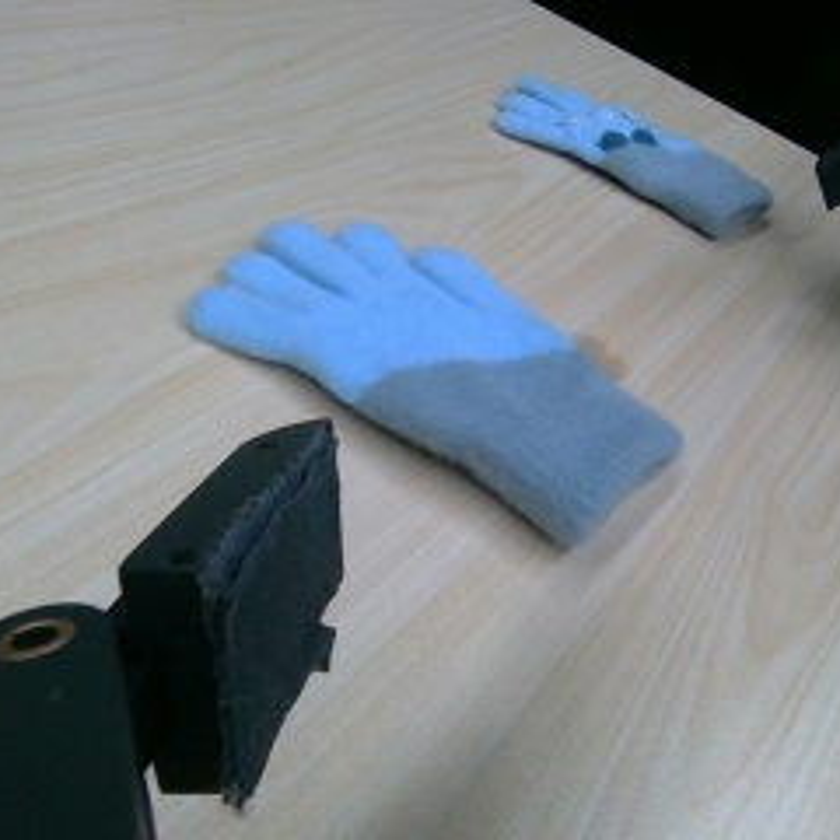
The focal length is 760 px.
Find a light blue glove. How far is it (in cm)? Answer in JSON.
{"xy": [397, 323], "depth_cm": 21.2}
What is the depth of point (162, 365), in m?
0.190
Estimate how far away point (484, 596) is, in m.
0.171
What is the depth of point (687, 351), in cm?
26.5
